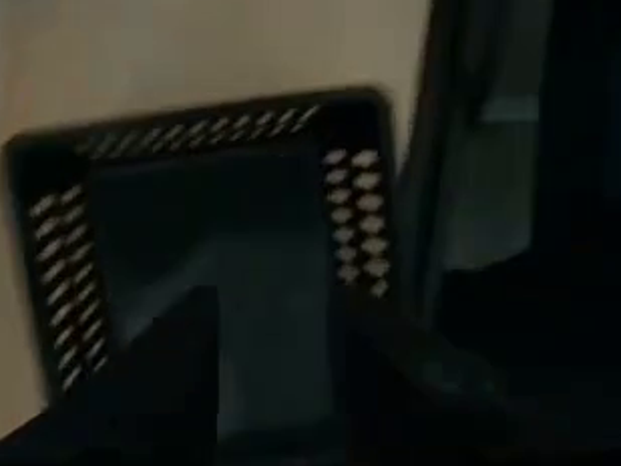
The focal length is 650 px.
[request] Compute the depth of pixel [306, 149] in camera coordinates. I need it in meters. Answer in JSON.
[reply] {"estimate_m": 0.25}
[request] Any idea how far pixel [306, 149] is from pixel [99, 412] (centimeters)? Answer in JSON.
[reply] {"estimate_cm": 19}
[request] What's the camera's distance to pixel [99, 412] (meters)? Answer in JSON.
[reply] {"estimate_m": 0.06}
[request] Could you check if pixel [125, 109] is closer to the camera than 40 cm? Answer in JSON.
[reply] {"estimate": true}
